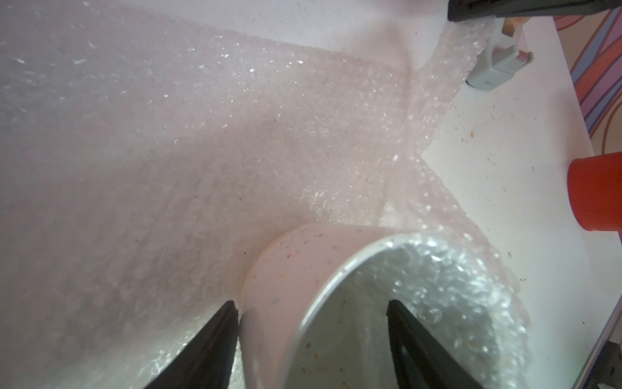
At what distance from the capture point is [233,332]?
8.9 centimetres

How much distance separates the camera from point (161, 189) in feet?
0.395

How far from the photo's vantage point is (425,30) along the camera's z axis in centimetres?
22.6

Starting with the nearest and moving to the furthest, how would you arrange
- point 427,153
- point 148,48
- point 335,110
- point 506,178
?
point 148,48 < point 335,110 < point 427,153 < point 506,178

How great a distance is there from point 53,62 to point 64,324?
0.119 metres

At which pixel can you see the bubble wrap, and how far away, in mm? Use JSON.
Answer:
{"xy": [167, 151], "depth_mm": 123}

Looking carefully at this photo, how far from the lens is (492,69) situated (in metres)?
0.226

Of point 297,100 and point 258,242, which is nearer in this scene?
point 258,242

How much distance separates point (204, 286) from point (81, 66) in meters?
0.126

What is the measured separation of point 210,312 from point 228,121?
10.8 centimetres

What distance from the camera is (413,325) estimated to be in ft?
0.255

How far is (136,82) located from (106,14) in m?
0.037

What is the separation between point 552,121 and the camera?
12.53 inches

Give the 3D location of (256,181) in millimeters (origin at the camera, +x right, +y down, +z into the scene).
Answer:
(-35, -6, 141)

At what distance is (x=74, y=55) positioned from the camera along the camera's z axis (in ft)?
0.366

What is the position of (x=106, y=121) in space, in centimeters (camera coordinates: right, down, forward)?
(-10.8, -3.4, 11.4)

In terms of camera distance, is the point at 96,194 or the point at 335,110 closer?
the point at 96,194

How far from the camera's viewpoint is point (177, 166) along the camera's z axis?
0.408 ft
